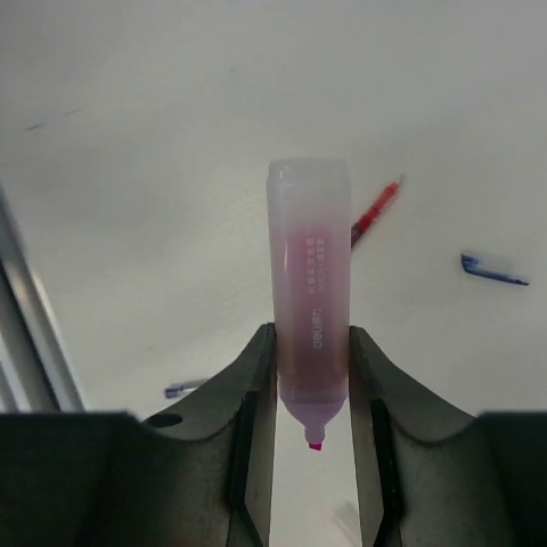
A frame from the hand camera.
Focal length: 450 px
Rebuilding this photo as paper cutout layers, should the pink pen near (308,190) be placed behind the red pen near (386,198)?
no
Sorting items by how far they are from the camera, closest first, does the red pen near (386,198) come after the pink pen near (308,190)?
yes
